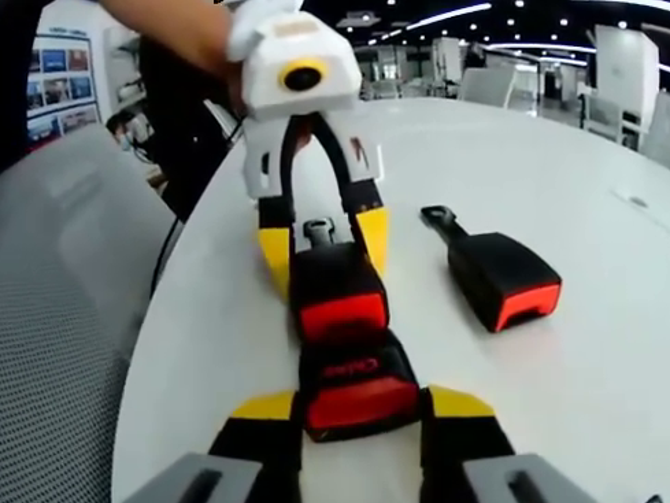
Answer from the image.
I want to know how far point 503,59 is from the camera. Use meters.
approx. 4.479 m
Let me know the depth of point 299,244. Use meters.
approx. 0.254 m
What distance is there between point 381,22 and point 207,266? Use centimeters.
approx. 700.7 cm
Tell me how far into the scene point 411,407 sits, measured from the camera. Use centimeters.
approx. 10.0 cm
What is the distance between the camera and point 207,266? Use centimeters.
approx. 24.6 cm
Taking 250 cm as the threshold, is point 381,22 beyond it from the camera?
yes
